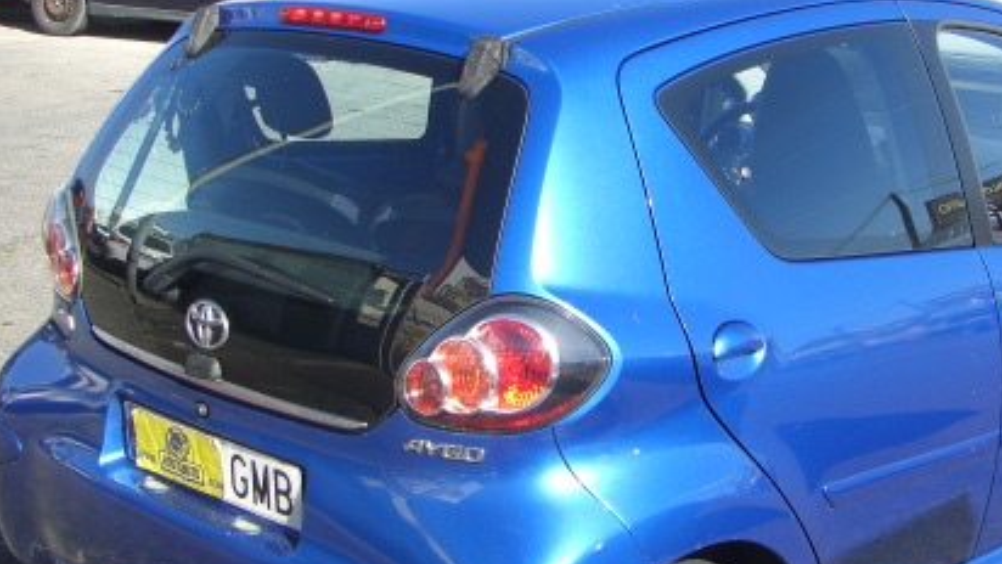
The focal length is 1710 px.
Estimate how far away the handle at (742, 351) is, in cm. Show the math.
Endpoints: (738, 321), (738, 381)
Physical size ~ 9.6 cm
Apparent size = 381 - 321 = 60 px
Distance = focal length * physical size / apparent size = 1710 * 9.6 / 60 = 273.6 cm
